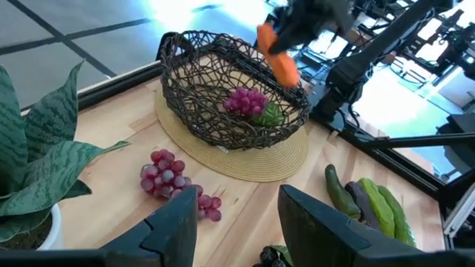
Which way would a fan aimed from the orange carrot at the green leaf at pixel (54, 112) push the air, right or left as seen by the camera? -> left
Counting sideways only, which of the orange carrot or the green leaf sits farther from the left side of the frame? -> the orange carrot
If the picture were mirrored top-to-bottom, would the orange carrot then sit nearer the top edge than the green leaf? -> no
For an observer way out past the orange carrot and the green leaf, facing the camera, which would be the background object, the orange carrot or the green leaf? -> the green leaf
